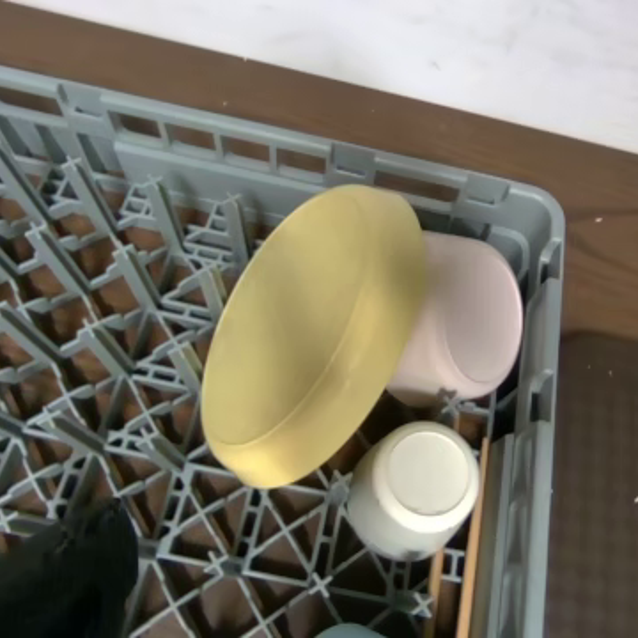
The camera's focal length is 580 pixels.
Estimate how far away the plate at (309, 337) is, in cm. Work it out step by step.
Real size ≈ 16.7 cm
Edges: (234, 474), (391, 192)
Apparent size = √((391 - 234)² + (474 - 192)²) = 323 px
Distance from the camera = focal length · real size / apparent size = 580 · 16.7 / 323 = 30.0 cm
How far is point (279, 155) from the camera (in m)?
0.416
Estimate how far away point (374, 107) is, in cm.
54.3
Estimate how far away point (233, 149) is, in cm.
42.5
